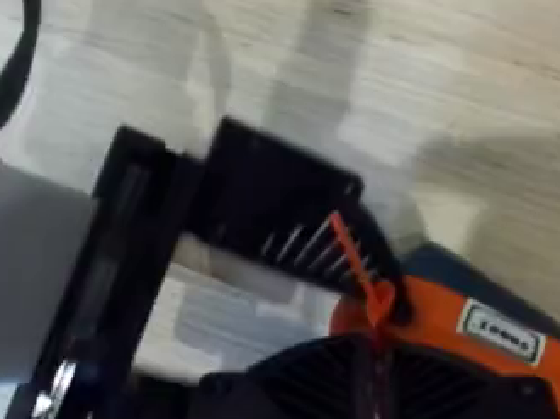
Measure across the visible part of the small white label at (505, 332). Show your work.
True size ≈ 3.3 cm
Endpoints: (461, 313), (543, 349)
Size in pixels = √((543 − 461)² + (349 − 313)²) = 90 px
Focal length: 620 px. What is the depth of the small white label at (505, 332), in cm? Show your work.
Distance from the camera = focal length × true size ÷ size in pixels = 620 × 3.3 ÷ 90 = 22.7 cm
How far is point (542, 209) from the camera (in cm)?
29.5
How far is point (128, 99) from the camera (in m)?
0.32
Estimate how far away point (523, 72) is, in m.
0.29
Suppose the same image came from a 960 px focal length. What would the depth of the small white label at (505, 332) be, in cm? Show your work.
Distance from the camera = focal length × true size ÷ size in pixels = 960 × 3.3 ÷ 90 = 35.2 cm
